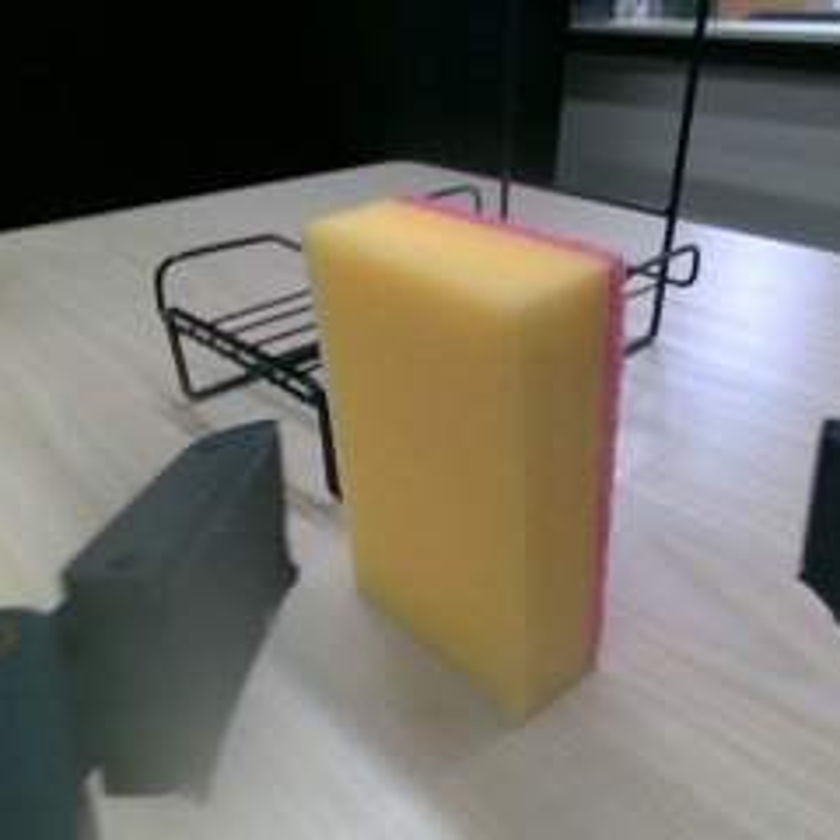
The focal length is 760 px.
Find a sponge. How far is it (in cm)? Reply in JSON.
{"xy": [463, 306], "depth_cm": 13.8}
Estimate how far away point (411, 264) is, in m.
0.147
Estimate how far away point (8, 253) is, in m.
0.518
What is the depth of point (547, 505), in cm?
15.4
